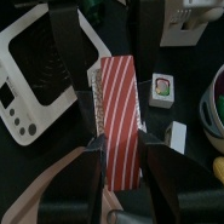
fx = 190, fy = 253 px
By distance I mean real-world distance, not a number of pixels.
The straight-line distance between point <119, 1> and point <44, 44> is 0.182 meters.
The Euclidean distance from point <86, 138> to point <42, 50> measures 0.135 meters.
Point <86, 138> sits 0.329 meters from the camera.
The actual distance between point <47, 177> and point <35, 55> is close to 0.153 meters.
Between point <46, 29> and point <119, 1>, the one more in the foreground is point <46, 29>.
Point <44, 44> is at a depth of 0.327 meters.
